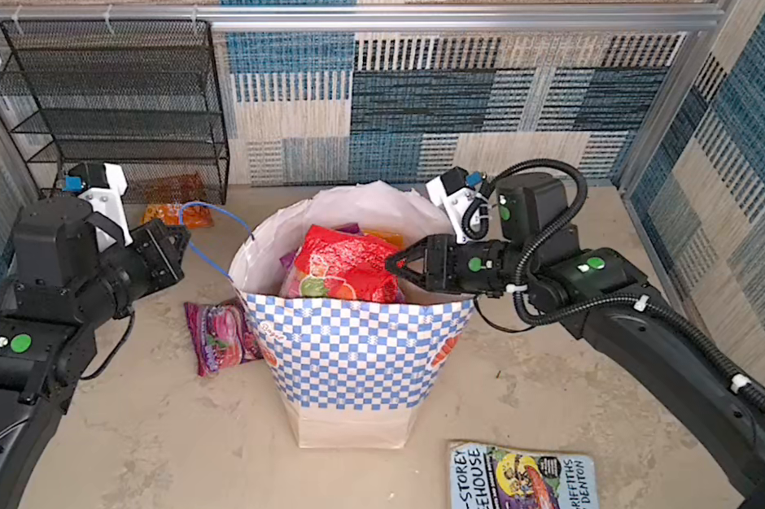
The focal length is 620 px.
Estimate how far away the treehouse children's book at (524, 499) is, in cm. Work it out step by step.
Physical size ≈ 19.7 cm
Opposite edges: (449, 492), (598, 506)
Size in pixels = √((598 - 449)² + (506 - 492)²) = 150 px
Depth = focal length × physical size / size in pixels = 620 × 19.7 / 150 = 81.4 cm
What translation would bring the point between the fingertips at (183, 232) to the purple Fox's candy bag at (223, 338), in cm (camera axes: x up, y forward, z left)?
-16.2, 27.1, -0.9
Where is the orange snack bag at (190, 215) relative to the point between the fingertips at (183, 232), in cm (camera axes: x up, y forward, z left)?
4.3, 45.9, 7.8
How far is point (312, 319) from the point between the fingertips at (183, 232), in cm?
18.6
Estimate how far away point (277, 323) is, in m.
0.752
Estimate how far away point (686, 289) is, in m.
1.103
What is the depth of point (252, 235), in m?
0.810
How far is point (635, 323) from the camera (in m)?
0.530
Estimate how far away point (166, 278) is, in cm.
61.3
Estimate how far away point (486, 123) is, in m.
1.184
